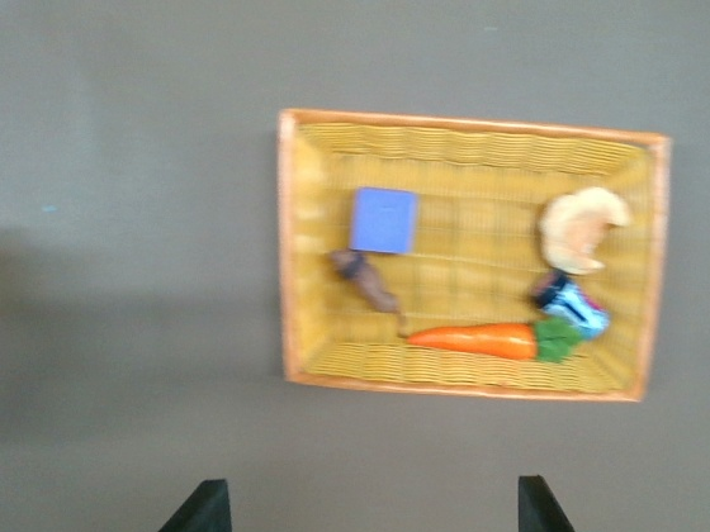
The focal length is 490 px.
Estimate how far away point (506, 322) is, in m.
0.570
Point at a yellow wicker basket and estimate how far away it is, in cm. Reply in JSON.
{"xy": [486, 176], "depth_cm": 55.2}
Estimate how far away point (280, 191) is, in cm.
55.5
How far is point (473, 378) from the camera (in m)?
0.545
